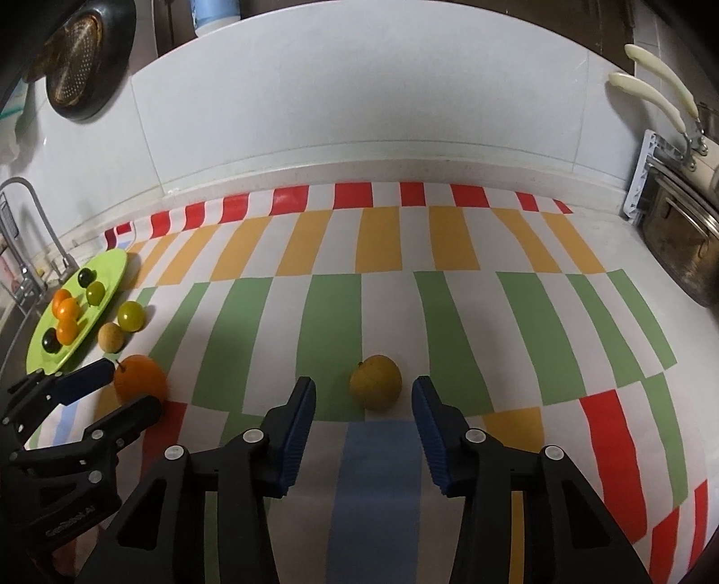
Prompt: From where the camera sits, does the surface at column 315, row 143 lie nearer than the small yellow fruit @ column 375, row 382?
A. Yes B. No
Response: B. No

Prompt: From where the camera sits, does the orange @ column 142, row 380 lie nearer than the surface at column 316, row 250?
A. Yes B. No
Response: A. Yes

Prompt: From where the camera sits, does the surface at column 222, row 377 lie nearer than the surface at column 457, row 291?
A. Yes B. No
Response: A. Yes

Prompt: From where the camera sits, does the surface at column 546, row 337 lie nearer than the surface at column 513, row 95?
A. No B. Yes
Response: B. Yes

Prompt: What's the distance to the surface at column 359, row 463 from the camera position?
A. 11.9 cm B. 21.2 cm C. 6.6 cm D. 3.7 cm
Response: A. 11.9 cm

